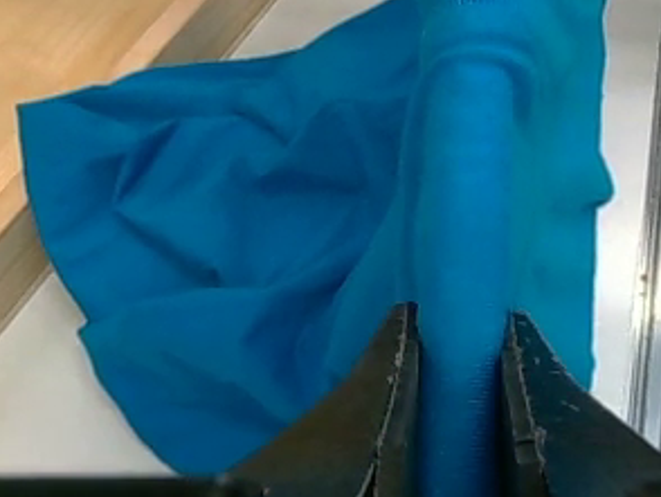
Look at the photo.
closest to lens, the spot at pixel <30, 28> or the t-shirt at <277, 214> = t-shirt at <277, 214>
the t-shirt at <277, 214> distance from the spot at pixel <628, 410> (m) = 0.20
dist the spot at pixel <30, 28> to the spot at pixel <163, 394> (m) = 0.30
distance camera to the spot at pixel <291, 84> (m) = 0.49
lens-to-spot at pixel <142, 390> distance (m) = 0.45
